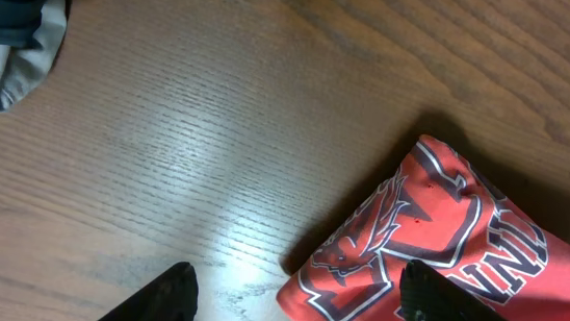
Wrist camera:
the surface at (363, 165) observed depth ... 24 cm
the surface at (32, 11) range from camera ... 16 cm
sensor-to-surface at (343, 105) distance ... 22 cm
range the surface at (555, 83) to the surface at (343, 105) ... 15 cm
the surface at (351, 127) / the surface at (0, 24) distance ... 19 cm
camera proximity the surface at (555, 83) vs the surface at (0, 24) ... the surface at (0, 24)
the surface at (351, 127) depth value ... 23 cm
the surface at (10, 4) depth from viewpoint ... 15 cm
